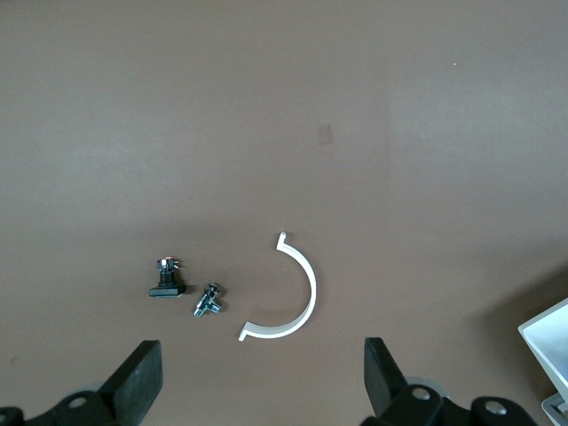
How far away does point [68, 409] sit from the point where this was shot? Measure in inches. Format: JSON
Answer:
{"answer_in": 3.9}
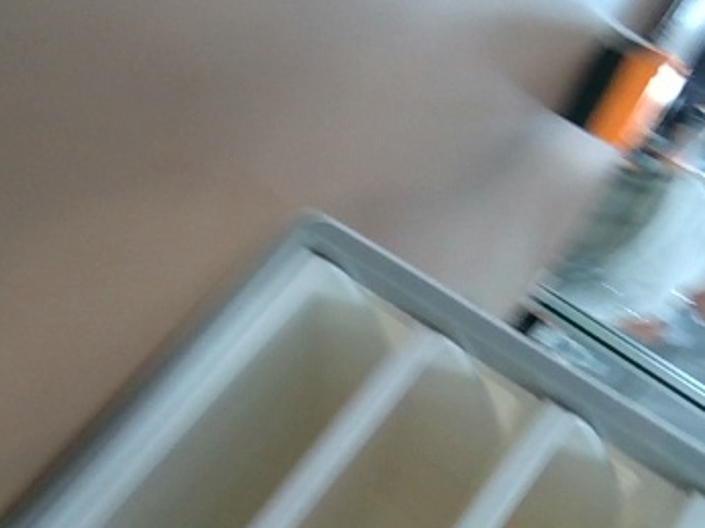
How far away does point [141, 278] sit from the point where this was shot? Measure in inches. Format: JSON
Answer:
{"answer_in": 12.0}
